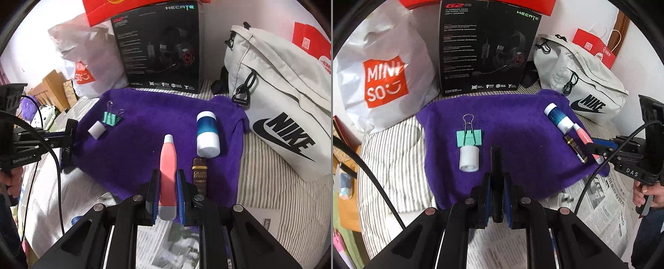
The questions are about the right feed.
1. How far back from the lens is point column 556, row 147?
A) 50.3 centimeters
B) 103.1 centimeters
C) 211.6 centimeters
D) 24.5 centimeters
D
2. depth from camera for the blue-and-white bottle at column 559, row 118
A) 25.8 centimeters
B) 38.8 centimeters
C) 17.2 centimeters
A
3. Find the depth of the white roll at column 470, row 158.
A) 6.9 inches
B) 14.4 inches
A
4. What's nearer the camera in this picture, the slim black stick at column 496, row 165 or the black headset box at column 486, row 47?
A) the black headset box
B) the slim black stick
B
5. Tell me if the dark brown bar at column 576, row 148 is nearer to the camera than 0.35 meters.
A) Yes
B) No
A
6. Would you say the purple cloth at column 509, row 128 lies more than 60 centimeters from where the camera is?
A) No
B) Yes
A
